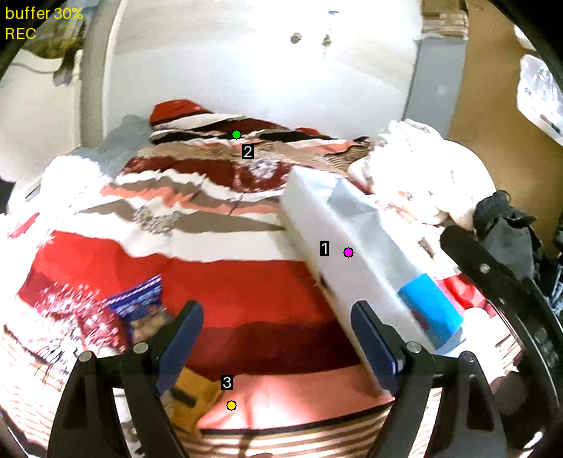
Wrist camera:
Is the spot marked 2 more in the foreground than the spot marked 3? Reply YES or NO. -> NO
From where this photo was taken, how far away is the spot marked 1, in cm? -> 22.5
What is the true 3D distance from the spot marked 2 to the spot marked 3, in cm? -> 92.2
